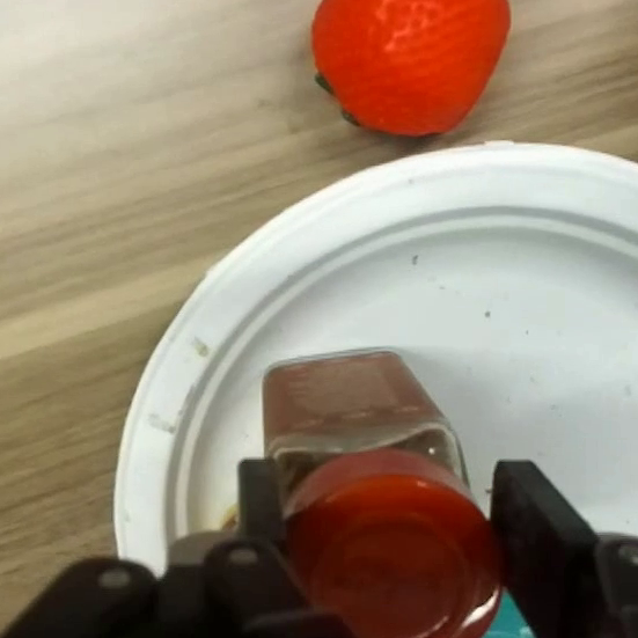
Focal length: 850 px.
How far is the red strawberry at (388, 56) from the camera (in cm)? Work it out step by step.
Physical span: about 4.4 cm
Edges: (313, 56), (500, 56)
Span in the image = 500 - 313 = 187 px
Distance from the camera = focal length * physical span / span in the image = 850 * 4.4 / 187 = 20.0 cm
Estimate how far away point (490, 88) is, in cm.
23.2
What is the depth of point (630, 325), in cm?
24.6
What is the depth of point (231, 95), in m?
0.236
